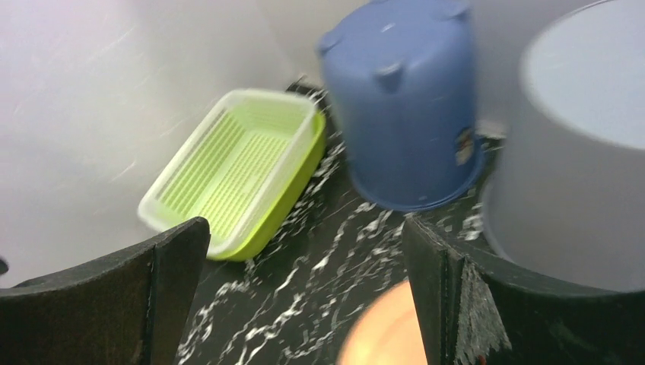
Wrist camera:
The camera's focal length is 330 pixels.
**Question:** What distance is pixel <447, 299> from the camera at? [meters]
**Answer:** 0.100 meters

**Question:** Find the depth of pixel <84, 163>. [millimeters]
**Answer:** 611 millimeters

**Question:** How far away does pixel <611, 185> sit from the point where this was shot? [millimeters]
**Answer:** 271 millimeters

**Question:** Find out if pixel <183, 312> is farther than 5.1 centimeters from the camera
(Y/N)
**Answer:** Y

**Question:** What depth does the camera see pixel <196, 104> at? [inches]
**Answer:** 28.8 inches

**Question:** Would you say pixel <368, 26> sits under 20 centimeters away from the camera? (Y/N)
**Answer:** N

